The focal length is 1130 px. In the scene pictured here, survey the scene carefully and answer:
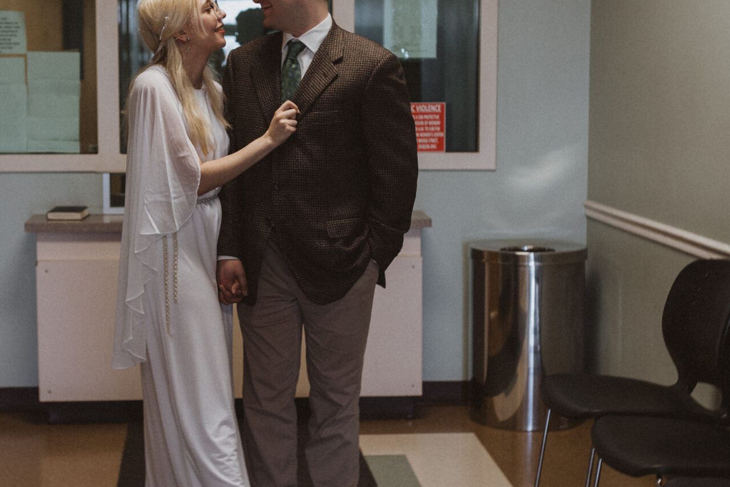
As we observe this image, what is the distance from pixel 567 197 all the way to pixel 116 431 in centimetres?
218

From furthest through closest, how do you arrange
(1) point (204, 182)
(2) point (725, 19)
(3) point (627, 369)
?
(3) point (627, 369), (2) point (725, 19), (1) point (204, 182)

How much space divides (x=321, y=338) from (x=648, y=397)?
3.28 feet

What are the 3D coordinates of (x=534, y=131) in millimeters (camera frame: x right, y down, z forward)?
(729, -487, 5006)

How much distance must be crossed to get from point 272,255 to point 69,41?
2132 millimetres

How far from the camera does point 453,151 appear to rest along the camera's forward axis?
16.4ft

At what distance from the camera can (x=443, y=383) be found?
5085 millimetres

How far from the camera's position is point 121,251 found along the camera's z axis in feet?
9.65

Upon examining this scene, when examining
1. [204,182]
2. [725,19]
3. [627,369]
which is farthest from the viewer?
[627,369]

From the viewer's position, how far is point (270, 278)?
3.08 m

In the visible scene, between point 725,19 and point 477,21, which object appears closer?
point 725,19

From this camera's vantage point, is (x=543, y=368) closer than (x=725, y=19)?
No

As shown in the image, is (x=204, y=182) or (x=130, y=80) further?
(x=130, y=80)

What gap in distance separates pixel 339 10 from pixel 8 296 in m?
1.89

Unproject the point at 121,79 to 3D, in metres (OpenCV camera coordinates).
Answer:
(-1.04, -0.70, 4.77)

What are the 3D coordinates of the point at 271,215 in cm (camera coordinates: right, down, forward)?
(-25, -8, 304)

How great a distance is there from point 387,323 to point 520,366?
0.56m

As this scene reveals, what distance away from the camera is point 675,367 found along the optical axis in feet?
12.7

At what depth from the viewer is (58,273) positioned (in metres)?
4.49

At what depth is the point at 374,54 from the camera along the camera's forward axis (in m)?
3.03

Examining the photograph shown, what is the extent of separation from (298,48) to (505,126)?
2.06 m

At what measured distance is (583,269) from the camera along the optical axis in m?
4.66

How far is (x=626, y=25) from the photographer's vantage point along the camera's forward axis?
14.9 ft
